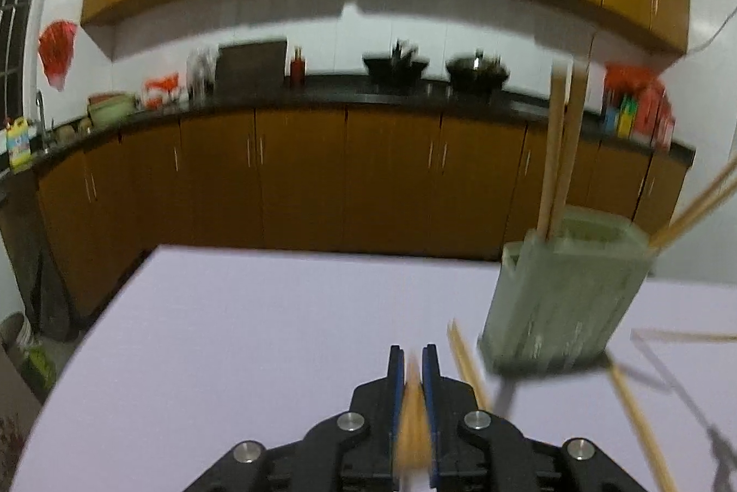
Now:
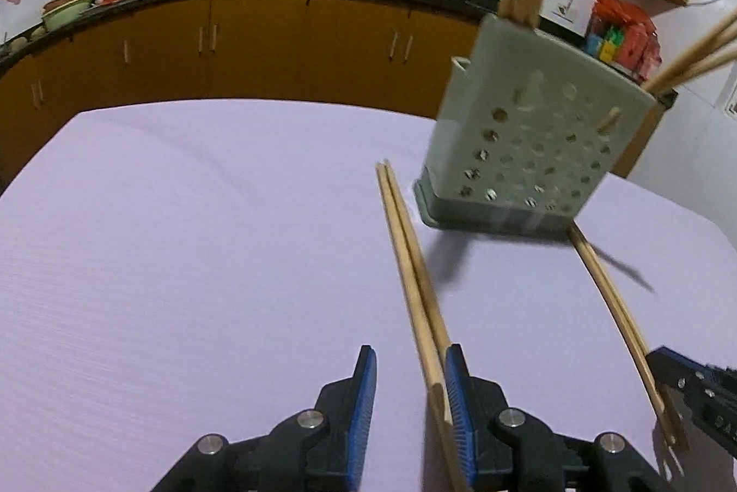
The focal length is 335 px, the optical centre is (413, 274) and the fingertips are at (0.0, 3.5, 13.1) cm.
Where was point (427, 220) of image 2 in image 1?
[490, 369]
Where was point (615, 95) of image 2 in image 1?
[627, 265]
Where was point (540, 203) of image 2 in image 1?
[576, 343]
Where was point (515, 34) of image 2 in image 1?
[549, 253]
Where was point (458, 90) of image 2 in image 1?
[506, 285]
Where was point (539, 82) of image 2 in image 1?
[568, 276]
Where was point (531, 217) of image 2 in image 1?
[569, 357]
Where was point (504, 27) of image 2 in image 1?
[541, 249]
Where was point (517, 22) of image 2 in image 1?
[552, 239]
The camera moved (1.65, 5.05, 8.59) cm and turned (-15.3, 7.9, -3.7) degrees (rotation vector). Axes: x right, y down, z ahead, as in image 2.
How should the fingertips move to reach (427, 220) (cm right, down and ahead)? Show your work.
Match in image 1: (490, 369)
Lens distortion: too large to triangulate
Depth ≈ 23.4 cm
Right of the camera = (x - centre x) * depth / focal length = (427 - 413) * 23.4 / 335 = 1.0 cm
Down from the camera = (y - centre y) * depth / focal length = (220 - 274) * 23.4 / 335 = -3.8 cm
From the fingertips = (right, down, depth) - fingertips = (1.0, -3.8, 23.4) - (0.0, 3.5, 13.1) = (1.0, -7.3, 10.3) cm
Between the fingers? no
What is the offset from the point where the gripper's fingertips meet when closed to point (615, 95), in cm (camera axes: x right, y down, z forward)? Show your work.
Match in image 1: (627, 265)
Lens distortion: too large to triangulate
Depth ≈ 16.3 cm
Right of the camera ≈ 12.9 cm
Down from the camera ≈ -11.4 cm
From the fingertips = (right, down, depth) - fingertips = (12.9, -11.4, 16.3) - (0.0, 3.5, 13.1) = (12.9, -14.9, 3.2) cm
Between the fingers? no
